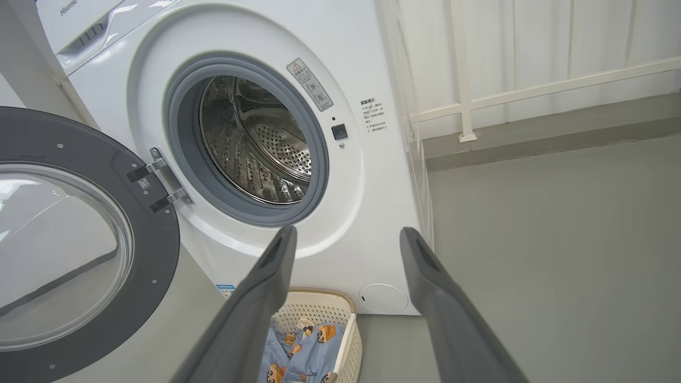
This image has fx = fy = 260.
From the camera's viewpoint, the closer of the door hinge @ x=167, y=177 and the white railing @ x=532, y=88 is the door hinge.
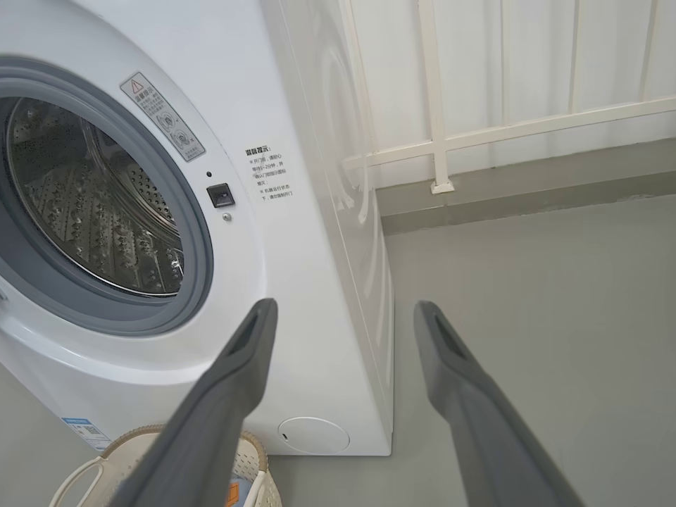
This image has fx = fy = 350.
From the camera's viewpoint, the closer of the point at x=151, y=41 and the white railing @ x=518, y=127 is the point at x=151, y=41.
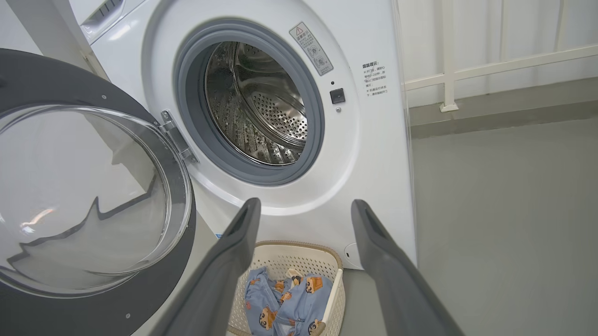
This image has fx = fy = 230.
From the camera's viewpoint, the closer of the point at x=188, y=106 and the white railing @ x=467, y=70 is the point at x=188, y=106.
